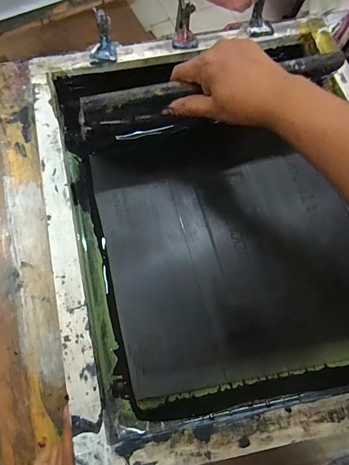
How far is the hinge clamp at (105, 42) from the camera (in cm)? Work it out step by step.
Edge pixels: (101, 8), (101, 65)
Real span ~ 8.1 cm
Apparent span = 65 - 8 = 57 px
Focal length ~ 330 px
Depth = focal length * real span / apparent span = 330 * 8.1 / 57 = 46.9 cm
